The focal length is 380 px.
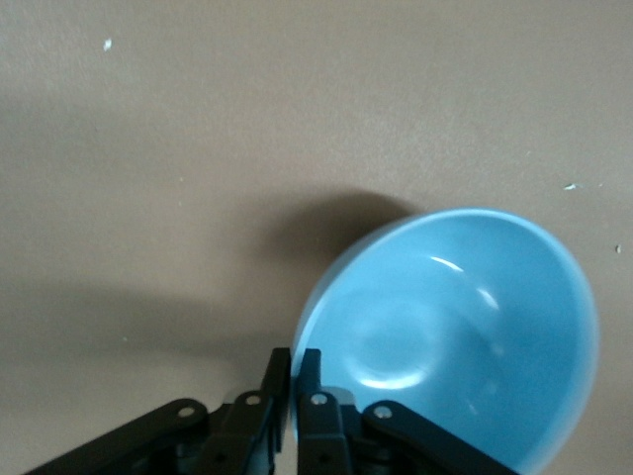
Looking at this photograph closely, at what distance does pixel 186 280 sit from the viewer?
173 millimetres

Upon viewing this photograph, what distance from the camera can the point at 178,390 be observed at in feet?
0.608

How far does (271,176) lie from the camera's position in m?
0.171

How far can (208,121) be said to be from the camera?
0.159m

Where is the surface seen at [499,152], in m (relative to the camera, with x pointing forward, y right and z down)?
(0.194, 0.092, -0.045)

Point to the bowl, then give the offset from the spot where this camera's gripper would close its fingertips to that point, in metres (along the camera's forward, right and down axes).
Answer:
(465, 332), offset (0.022, 0.082, -0.018)

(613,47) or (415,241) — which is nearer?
(415,241)

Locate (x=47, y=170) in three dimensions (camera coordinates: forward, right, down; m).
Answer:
(0.150, -0.107, -0.028)

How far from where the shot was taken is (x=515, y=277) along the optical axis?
171 millimetres

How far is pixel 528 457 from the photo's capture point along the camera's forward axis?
16.5cm

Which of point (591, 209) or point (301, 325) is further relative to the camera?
point (591, 209)

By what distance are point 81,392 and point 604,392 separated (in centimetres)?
30.0

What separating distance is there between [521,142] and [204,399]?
20.7cm

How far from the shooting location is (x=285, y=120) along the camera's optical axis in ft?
0.547

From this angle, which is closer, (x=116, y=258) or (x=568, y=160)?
(x=116, y=258)

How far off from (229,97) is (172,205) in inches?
2.03

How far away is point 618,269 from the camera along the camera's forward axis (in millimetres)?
231

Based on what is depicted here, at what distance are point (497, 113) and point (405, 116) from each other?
49 millimetres
